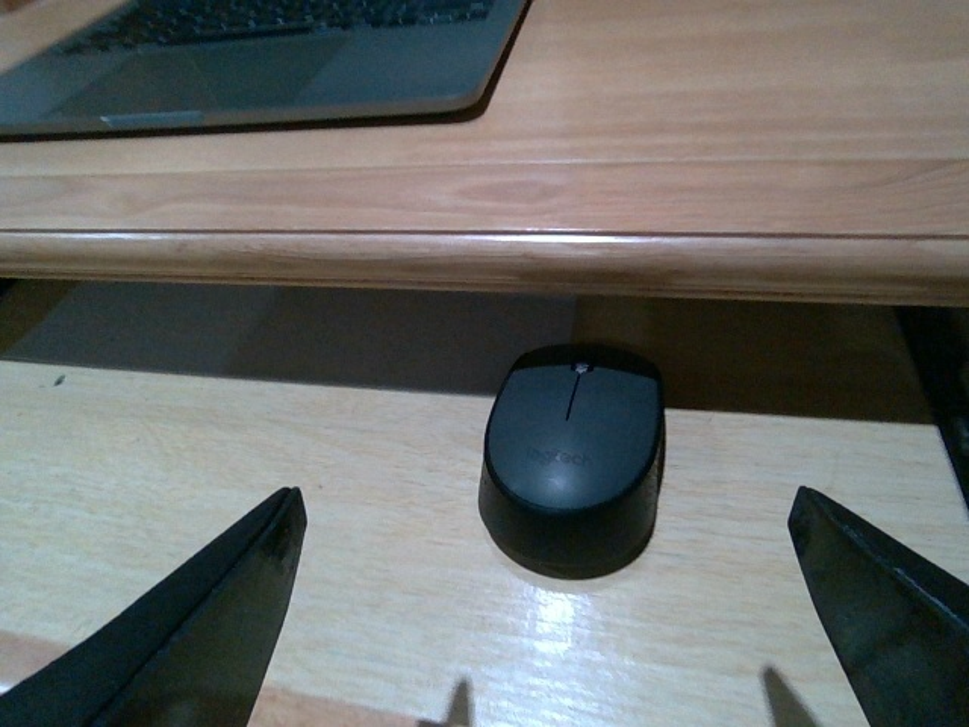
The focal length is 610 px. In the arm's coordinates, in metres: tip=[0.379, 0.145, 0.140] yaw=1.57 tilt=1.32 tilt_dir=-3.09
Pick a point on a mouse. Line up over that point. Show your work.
Mouse: pixel (573, 453)
Going straight down, the gripper lands at: (582, 699)
Offset right in the picture ≈ 0.006 m
Offset up in the picture ≈ 0.063 m
Picture right, in the arm's axes = (cos(yaw), sin(yaw)) = (cos(1.57), sin(1.57)) = (0.001, 1.000)
Picture up, in the arm's axes = (-sin(yaw), cos(yaw)) = (-1.000, 0.001)
Move = offset right × picture right + offset up × picture up = 0.006 × (0.001, 1.000) + 0.063 × (-1.000, 0.001) = (-0.063, 0.006) m
Goal = tip + move = (0.379, 0.145) + (-0.063, 0.006) = (0.316, 0.151) m
Distance to move = √((-0.063)² + 0.006²) = 0.063 m
Already lined up (within 0.02 m)? 0.063 ≥ 0.02, so no
